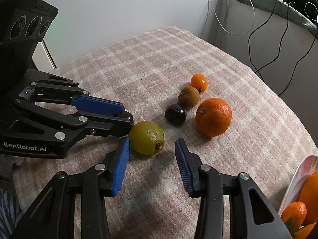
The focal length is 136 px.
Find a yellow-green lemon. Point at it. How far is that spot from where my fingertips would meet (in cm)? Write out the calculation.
Where the fingertips would meet: at (151, 144), depth ≈ 12.9 cm
Yellow-green lemon: at (146, 137), depth ≈ 11.6 cm
Ahead = object depth − fingertip depth = 11.6 − 12.9 = -1.3 cm
Right of the fingertips ≈ -0.5 cm
Down from the fingertips ≈ -1.0 cm
Distance = √(ahead² + right² + down²) = √((-1.3)² + (-0.5)² + (-1.0)²) = 1.7 cm
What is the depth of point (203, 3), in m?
0.348
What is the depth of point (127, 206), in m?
0.095
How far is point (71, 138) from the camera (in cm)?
8.0
